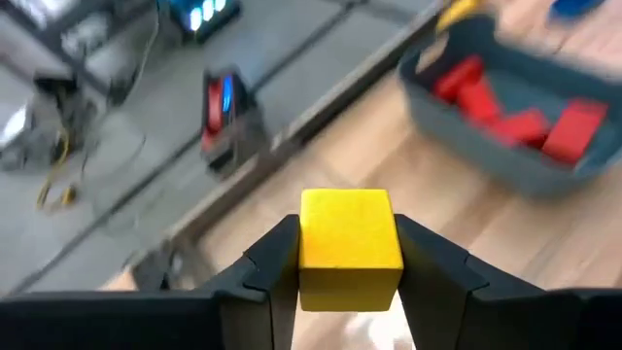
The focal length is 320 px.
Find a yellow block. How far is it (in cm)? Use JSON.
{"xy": [349, 243], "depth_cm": 9.5}
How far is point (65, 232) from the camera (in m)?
1.756
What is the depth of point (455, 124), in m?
0.287
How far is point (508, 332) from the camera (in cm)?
4.6
